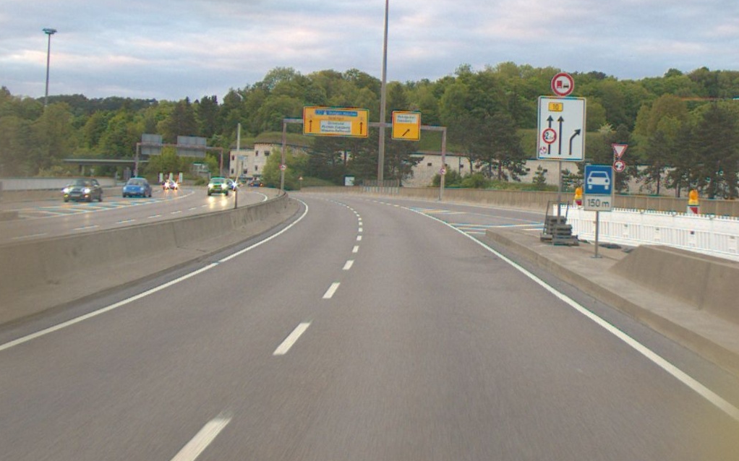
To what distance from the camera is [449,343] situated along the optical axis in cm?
1221

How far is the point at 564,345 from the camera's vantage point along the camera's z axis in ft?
39.7

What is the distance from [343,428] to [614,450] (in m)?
1.83

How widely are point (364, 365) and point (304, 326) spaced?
3.36m

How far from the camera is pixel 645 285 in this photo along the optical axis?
17.1 meters

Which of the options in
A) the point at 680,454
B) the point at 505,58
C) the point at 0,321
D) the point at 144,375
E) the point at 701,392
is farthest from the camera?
the point at 505,58

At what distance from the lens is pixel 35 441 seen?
24.9ft

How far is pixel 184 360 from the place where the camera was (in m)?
11.2

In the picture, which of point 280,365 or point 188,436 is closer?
point 188,436

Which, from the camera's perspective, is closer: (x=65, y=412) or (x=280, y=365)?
(x=65, y=412)

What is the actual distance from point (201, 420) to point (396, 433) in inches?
55.0

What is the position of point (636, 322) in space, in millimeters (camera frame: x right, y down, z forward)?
(3282, 1081, 14180)

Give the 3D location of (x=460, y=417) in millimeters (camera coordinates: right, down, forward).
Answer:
(637, 1250, 8199)

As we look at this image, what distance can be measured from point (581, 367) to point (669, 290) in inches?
233

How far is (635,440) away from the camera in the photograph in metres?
7.39

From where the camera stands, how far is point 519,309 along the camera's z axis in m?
15.9

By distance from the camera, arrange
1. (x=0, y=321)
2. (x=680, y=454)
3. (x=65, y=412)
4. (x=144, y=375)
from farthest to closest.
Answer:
(x=0, y=321) > (x=144, y=375) > (x=65, y=412) > (x=680, y=454)

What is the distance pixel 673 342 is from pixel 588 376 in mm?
2421

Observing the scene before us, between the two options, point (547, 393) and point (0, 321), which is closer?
point (547, 393)

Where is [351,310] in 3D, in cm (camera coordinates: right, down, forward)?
(-23, 103, 1598)

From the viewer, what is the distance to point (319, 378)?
32.5ft

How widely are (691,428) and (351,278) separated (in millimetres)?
13991

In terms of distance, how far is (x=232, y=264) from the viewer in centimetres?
2537
